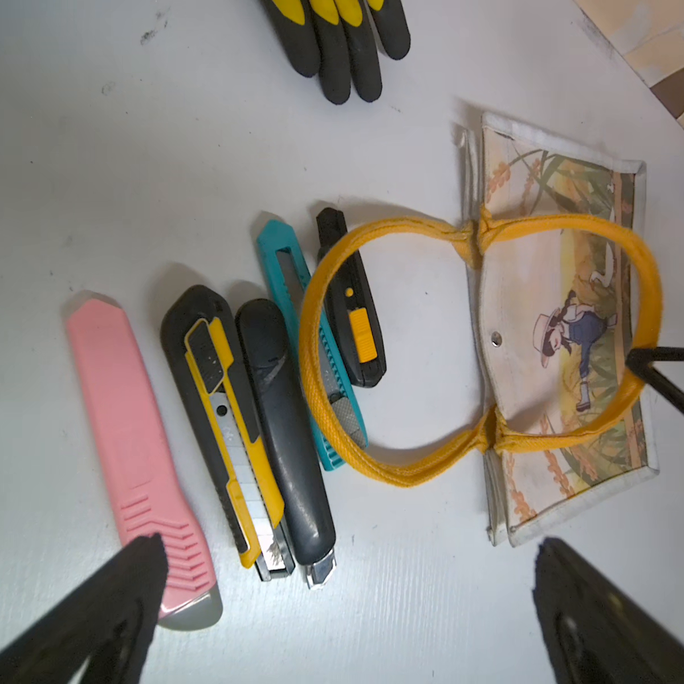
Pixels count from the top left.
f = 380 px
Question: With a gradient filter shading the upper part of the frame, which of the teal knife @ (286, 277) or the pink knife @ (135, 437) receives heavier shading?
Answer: the teal knife

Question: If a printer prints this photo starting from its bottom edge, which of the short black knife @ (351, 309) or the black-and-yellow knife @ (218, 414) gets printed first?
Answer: the black-and-yellow knife

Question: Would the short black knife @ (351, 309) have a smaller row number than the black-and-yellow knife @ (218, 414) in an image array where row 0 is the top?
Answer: yes

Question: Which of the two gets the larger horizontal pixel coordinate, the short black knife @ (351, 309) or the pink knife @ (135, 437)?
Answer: the short black knife

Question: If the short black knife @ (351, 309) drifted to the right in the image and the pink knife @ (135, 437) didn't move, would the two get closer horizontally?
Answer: no

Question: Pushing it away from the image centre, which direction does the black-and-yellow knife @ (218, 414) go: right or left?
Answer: left

